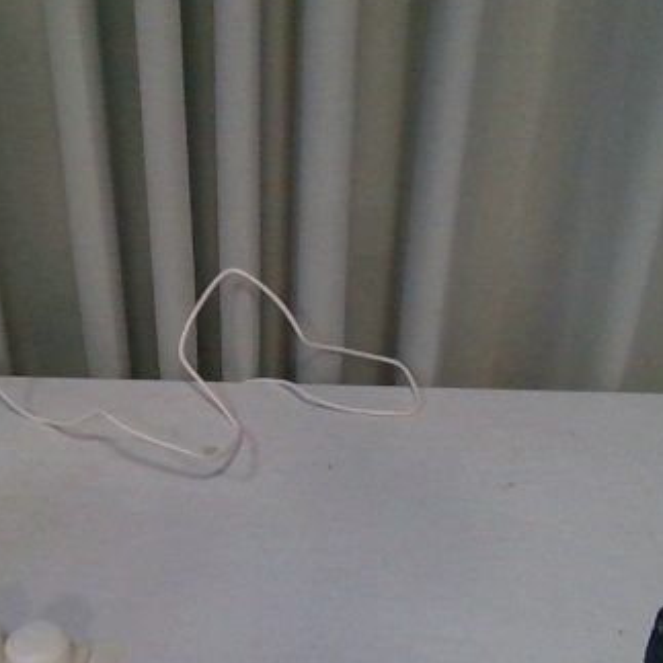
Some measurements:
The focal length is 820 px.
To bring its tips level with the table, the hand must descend 20 cm.
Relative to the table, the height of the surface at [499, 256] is 8 cm.
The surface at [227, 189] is 14 cm above the table.
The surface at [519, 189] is 13 cm above the table.
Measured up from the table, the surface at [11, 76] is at 20 cm.
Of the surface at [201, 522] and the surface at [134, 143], the surface at [201, 522] is lower.
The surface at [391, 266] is 7 cm above the table.
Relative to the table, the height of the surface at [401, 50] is 22 cm.
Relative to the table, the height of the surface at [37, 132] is 16 cm.
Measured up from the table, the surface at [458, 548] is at 0 cm.
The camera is 28 cm above the table.
